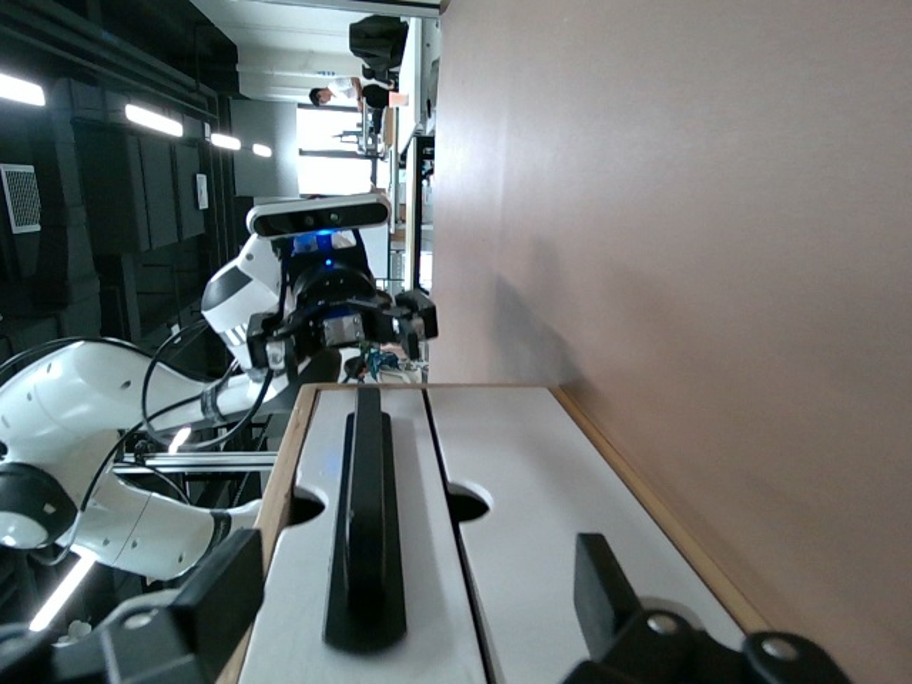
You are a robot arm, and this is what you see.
the handle @ (356, 527) left or right of hand: Left
forward gap from the jaw tips along the gripper's axis to the handle @ (356, 527): 5.6 cm
